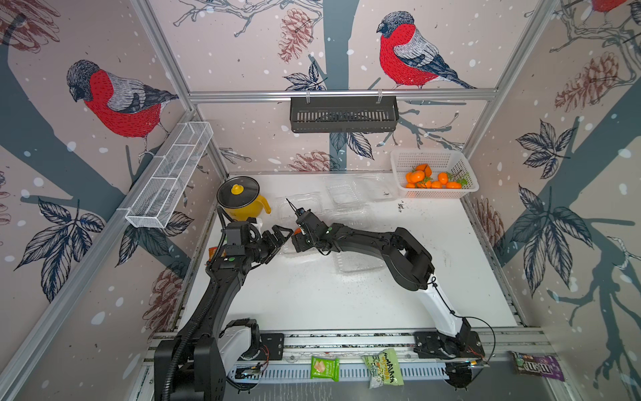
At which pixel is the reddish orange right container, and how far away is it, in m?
(426, 168), 1.143 m
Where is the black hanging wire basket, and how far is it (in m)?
(374, 113), 0.956 m
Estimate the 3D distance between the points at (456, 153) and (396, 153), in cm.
29.4
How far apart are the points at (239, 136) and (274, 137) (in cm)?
15.7
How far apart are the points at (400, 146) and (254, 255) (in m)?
0.839
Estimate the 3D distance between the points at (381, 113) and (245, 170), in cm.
73.9
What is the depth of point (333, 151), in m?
1.194
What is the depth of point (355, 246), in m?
0.647
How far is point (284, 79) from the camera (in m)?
0.927
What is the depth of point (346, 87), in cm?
95.8
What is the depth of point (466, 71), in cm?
90.4
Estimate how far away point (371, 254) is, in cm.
62.1
